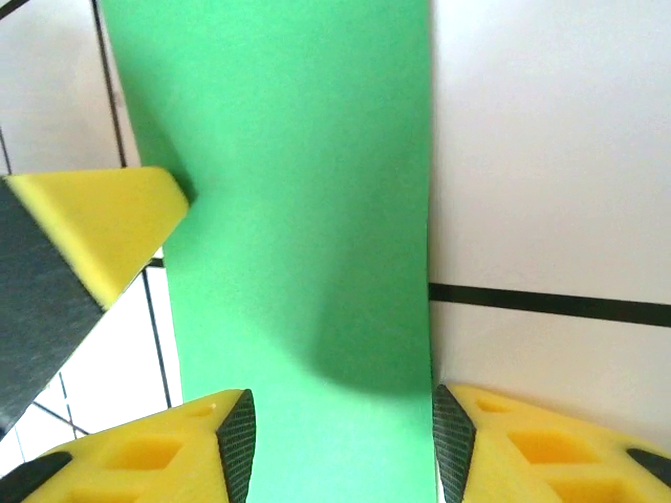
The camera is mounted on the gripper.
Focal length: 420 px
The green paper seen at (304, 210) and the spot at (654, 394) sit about 8.0 cm from each other.
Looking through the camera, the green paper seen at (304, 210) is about 10.4 cm away.
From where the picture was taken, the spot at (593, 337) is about 7.4 cm away.
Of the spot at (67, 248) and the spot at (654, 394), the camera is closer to the spot at (654, 394).
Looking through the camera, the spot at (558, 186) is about 7.2 cm away.
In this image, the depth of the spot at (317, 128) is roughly 9.7 cm.
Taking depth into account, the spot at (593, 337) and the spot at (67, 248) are 11.0 cm apart.
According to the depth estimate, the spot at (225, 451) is 7.8 cm from the camera.
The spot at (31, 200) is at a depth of 8.9 cm.
